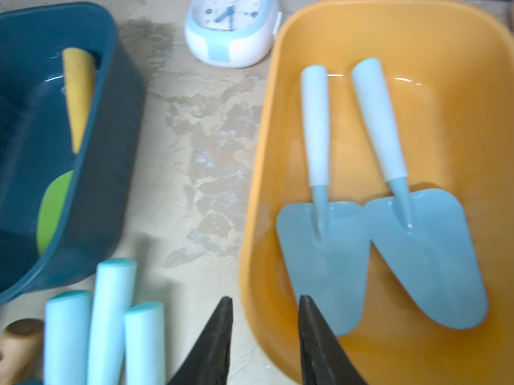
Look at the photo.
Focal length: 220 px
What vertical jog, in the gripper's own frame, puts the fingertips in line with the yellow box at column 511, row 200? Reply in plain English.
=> In the gripper's own frame, the yellow box at column 511, row 200's up/down displacement from the approach line is 2.3 cm up.
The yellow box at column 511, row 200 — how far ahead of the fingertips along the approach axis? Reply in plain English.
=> The fingertips would draw level with the yellow box at column 511, row 200 after a forward move of 5.6 cm.
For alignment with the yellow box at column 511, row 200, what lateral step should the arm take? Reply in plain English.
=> The lateral offset of the yellow box at column 511, row 200 from the gripper fingertips is 15.2 cm to the right.
